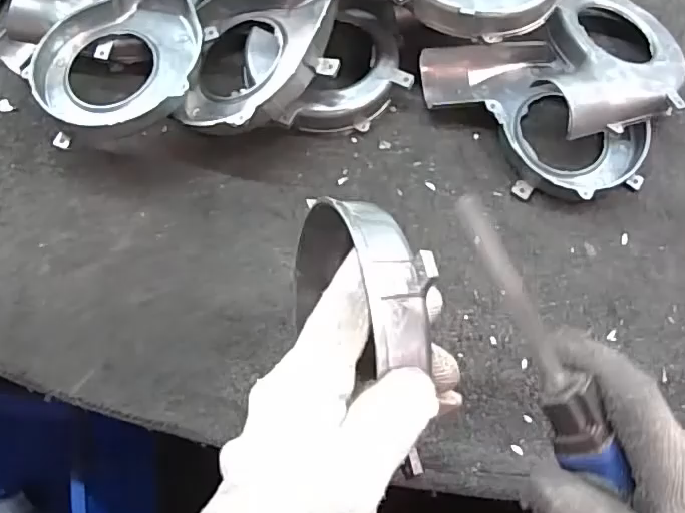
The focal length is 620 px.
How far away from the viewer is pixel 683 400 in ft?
1.450

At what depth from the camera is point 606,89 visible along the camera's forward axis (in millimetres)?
456

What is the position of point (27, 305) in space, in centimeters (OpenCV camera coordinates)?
(-26.6, 4.6, 47.3)

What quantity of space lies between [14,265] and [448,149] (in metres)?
0.393

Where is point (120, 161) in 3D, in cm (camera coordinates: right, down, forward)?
(-19.8, -8.0, 51.9)

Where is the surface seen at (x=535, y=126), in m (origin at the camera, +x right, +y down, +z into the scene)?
(0.170, -0.115, 0.522)

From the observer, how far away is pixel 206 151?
522 millimetres

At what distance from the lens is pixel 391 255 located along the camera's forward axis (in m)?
0.283

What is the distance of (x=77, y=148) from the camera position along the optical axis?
0.522 m

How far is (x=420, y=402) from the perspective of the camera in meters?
0.261

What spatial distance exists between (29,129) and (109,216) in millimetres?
138

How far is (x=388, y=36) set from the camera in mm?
527

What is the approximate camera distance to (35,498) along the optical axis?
0.836 metres

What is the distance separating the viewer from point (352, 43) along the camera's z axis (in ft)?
1.778
